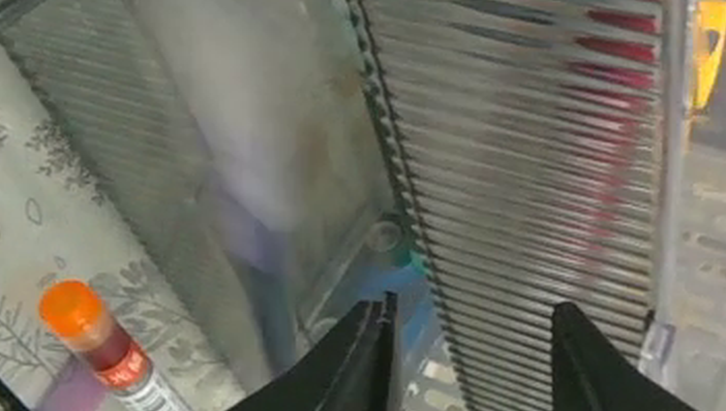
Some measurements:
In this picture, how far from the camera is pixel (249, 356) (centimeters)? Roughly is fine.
34 centimeters
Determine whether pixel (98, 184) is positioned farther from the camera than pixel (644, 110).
yes
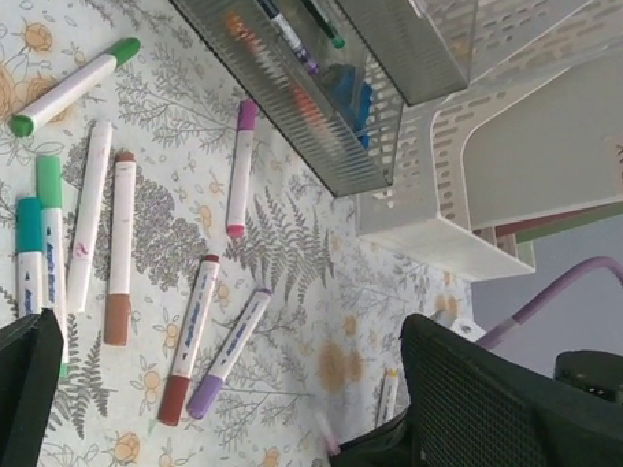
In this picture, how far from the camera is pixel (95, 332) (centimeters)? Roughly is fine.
33 centimeters
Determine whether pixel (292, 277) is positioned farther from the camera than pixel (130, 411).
yes
